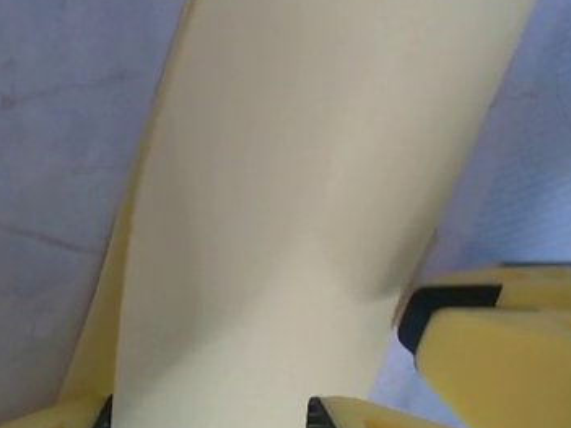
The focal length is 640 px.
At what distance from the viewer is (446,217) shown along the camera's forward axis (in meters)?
0.17

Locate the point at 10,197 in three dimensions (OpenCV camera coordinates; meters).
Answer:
(-0.030, -0.002, 0.068)

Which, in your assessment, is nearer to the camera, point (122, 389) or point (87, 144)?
point (87, 144)

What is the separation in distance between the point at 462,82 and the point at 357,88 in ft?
0.14

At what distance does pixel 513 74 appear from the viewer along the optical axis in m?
0.17

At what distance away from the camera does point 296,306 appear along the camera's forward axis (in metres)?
0.13

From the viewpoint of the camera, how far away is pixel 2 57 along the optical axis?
0.06 m

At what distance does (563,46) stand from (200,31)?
0.459ft

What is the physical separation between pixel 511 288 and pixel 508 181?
0.148 ft

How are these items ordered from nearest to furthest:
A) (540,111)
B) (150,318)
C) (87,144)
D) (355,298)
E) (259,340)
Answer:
(87,144), (150,318), (259,340), (355,298), (540,111)

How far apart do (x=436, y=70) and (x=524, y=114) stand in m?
0.06

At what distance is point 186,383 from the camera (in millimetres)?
108

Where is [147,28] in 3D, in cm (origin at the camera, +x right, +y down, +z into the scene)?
(-1.6, -2.2, 7.3)

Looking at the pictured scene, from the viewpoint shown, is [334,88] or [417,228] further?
[417,228]

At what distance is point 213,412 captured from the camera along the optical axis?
118 mm

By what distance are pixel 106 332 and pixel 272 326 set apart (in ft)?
0.14

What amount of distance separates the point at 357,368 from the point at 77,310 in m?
0.10

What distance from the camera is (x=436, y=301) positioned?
0.16m

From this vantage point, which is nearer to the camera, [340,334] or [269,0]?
[269,0]

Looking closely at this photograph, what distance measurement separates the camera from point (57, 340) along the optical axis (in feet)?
0.27

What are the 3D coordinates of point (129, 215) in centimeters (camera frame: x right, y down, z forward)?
(-2.1, 0.0, 8.3)

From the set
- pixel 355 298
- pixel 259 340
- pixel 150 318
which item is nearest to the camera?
pixel 150 318

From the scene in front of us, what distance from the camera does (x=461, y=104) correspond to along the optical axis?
0.486ft
